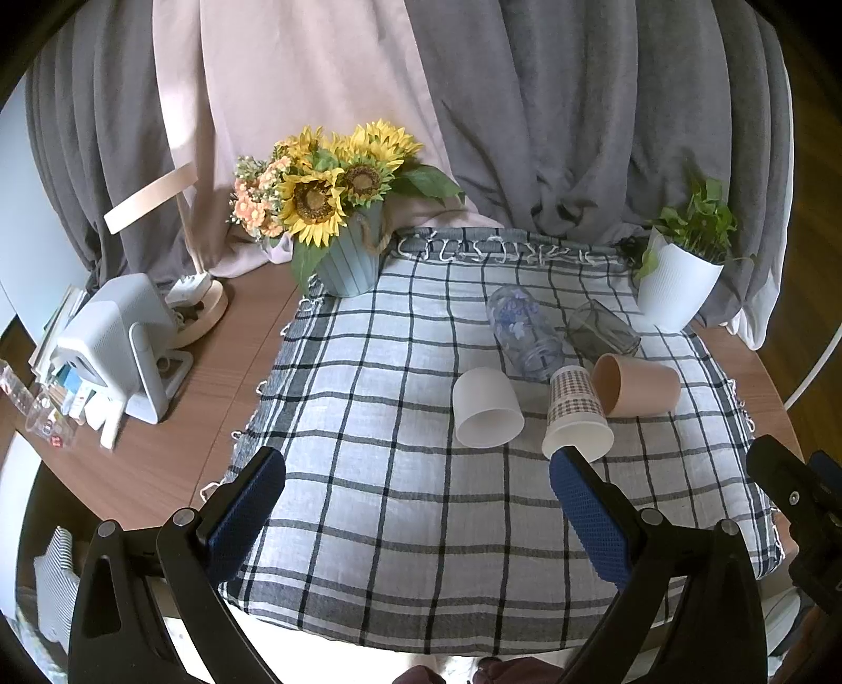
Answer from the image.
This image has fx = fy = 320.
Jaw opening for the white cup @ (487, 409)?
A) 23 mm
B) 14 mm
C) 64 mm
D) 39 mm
C
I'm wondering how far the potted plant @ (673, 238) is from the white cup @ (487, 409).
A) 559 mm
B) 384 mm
B
